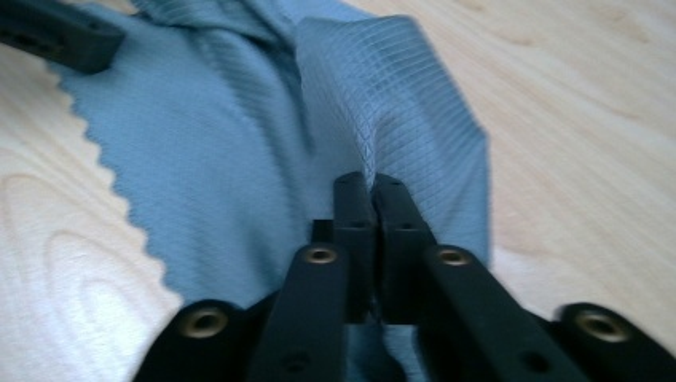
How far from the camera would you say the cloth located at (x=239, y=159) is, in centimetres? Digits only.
12.0
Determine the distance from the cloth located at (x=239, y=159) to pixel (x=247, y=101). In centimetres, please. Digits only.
2.9
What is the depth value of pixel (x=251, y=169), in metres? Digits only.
0.118
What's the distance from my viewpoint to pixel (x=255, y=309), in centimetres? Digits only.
6.5
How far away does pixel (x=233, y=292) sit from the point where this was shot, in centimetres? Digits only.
9.8
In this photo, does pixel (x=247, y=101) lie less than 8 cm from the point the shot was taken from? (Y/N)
N
